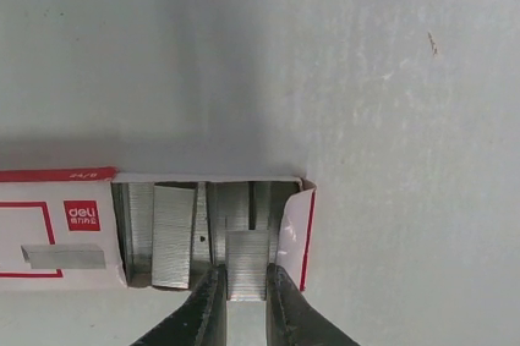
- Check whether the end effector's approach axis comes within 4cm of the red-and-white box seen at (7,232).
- no
